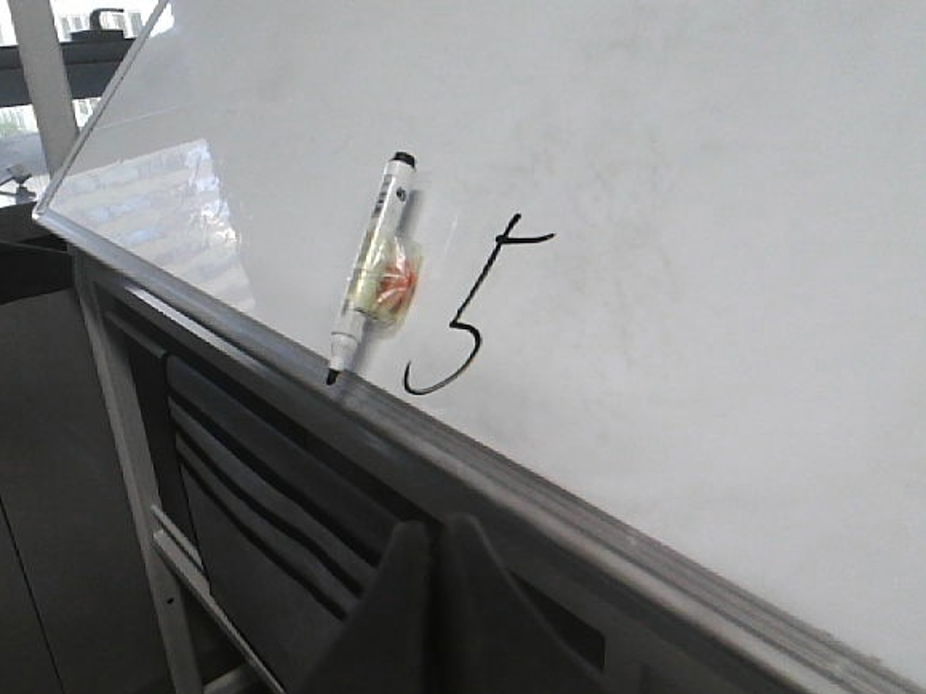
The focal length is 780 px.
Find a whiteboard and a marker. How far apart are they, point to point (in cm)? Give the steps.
Whiteboard: pixel (714, 358), depth ≈ 28.5 cm
Marker: pixel (379, 239), depth ≈ 39.9 cm
Offset across the image ≈ 14.4 cm
Depth offset = 39.9 − 28.5 = 11.4 cm
Distance = √(offset across the image² + depth offset²) = √(14.4² + 11.4²) = 18.4 cm
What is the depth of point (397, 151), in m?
0.458
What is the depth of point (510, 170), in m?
0.391
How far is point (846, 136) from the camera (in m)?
0.285
